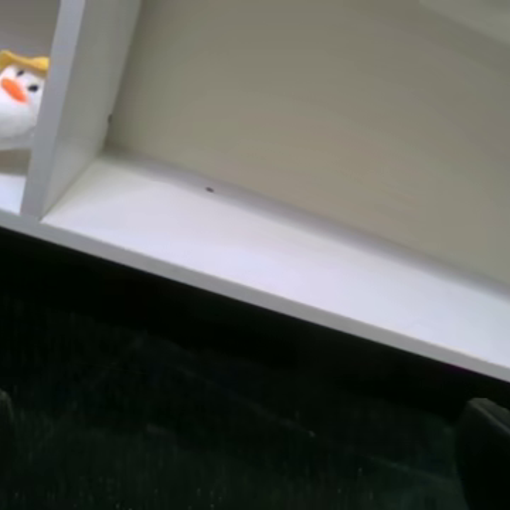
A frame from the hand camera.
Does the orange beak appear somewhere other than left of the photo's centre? no
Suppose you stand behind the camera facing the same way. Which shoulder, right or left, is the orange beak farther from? right
